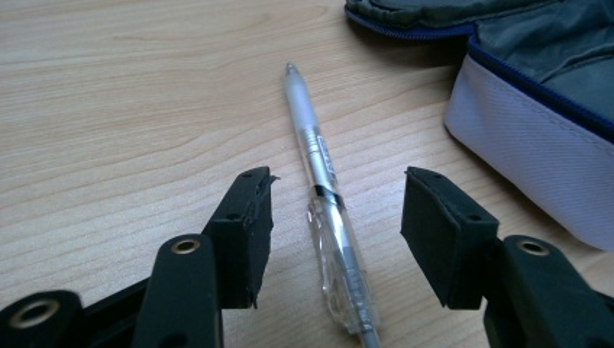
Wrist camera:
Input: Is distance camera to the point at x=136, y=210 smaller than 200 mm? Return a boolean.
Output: true
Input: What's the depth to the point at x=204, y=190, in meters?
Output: It's about 0.133 m away.
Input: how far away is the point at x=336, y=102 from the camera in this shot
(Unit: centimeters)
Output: 16.9 cm from the camera.
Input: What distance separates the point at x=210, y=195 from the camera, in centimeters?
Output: Close to 13.2 cm.
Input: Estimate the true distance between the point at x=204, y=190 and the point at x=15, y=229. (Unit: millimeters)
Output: Roughly 71 mm in a straight line.
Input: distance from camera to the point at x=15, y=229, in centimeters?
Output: 11.8 cm, roughly.
